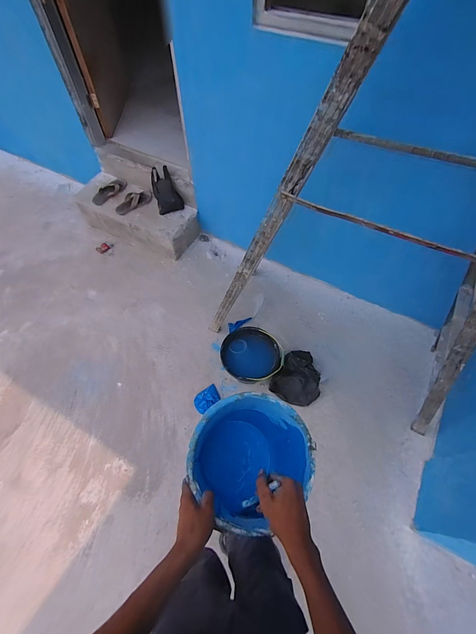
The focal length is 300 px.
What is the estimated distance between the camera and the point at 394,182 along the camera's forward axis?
127.2 centimetres

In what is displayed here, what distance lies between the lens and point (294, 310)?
1740 millimetres

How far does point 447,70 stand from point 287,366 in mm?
1199

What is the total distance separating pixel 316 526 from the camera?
4.055 ft

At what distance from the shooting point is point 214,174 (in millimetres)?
1692

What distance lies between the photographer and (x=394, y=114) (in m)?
1.01

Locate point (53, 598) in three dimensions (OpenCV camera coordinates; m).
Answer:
(-0.701, 1.073, 1.141)

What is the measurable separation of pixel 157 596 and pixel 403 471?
129.8 cm

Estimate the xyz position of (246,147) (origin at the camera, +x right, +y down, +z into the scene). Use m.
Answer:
(0.046, -0.885, 1.536)

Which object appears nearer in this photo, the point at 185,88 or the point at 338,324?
the point at 185,88

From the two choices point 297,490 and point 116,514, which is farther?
point 116,514

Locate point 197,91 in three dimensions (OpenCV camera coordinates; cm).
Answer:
(-18.7, -105.7, 137.8)

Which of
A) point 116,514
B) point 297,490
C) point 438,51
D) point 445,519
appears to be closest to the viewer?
point 297,490

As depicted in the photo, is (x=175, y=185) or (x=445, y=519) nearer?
(x=445, y=519)

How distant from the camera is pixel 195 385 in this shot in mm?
1539

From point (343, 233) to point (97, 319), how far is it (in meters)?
1.54

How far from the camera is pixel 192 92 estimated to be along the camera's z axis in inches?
54.42

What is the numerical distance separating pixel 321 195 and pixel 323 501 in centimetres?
136.5

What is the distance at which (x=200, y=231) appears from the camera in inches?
78.80

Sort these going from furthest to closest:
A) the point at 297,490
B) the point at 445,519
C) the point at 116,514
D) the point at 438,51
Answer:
1. the point at 116,514
2. the point at 445,519
3. the point at 438,51
4. the point at 297,490

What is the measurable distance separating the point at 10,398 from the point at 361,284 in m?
2.07

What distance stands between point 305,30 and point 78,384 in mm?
1784

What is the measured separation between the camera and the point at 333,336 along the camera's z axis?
165.4cm
